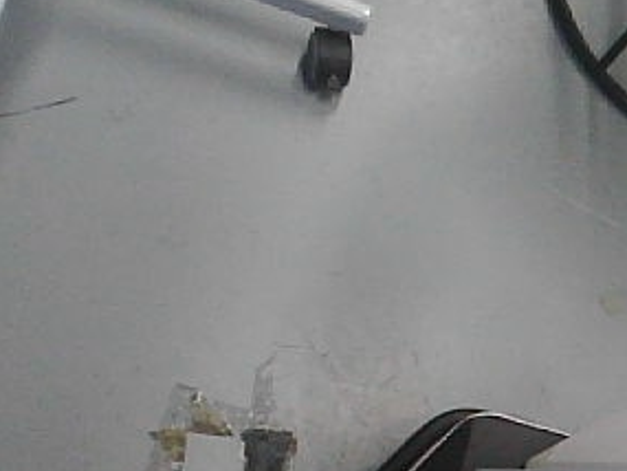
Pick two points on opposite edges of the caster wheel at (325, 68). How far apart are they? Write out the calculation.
Real size ≈ 6.1 cm
Edges: (325, 29), (325, 91)
Size in pixels = 91 − 29 = 62 px
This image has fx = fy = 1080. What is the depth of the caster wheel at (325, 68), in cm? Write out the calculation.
Distance = focal length × real size / size in pixels = 1080 × 6.1 / 62 = 106.3 cm
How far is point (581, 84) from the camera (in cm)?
122.1
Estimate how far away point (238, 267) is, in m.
1.07
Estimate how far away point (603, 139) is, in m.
1.21
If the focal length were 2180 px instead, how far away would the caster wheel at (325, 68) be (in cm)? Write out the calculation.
Distance = focal length × real size / size in pixels = 2180 × 6.1 / 62 = 214.5 cm
